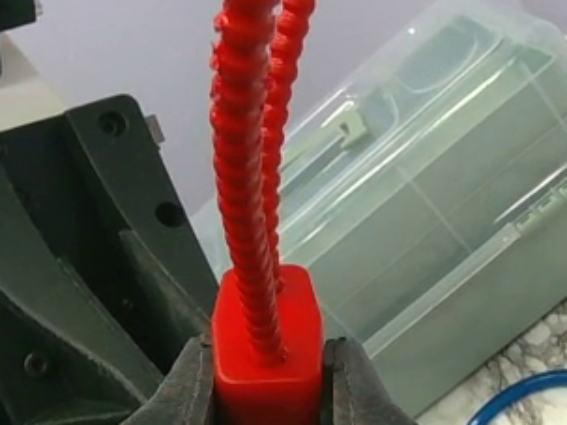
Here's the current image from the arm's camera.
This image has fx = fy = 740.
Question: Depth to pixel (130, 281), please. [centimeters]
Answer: Around 19.9 centimeters.

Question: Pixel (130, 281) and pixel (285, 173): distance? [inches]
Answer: 17.0 inches or so.

